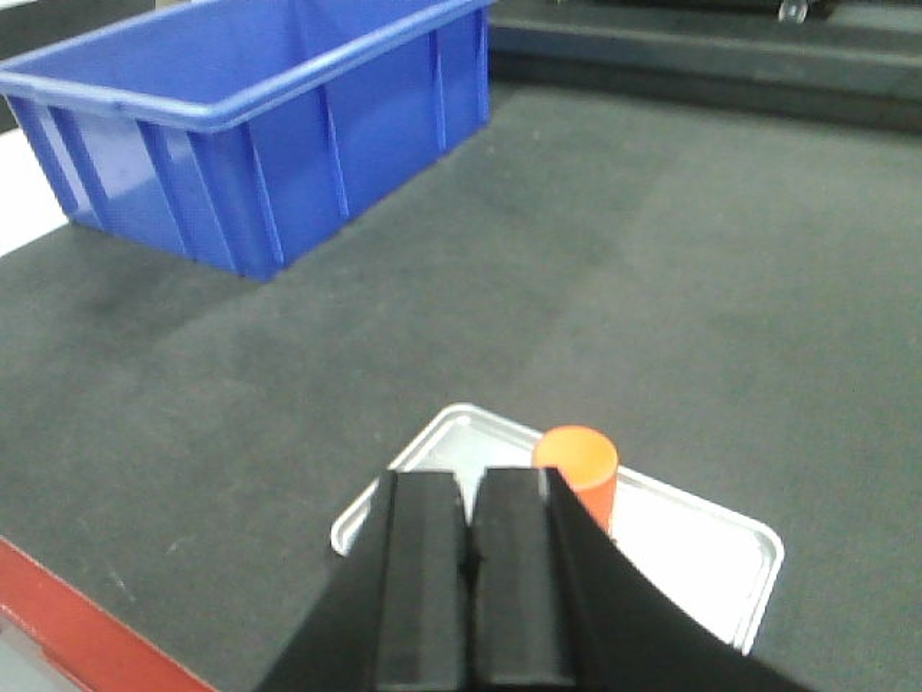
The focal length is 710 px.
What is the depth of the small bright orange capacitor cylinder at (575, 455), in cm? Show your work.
True span ≈ 4.7 cm
Opposite edges: (549, 431), (614, 492)
Span in pixels = √((614 − 549)² + (492 − 431)²) = 89 px
Distance from the camera = focal length × true span / span in pixels = 710 × 4.7 / 89 = 37.5 cm
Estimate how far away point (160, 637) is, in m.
0.401
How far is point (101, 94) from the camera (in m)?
0.636
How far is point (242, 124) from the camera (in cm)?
60.6
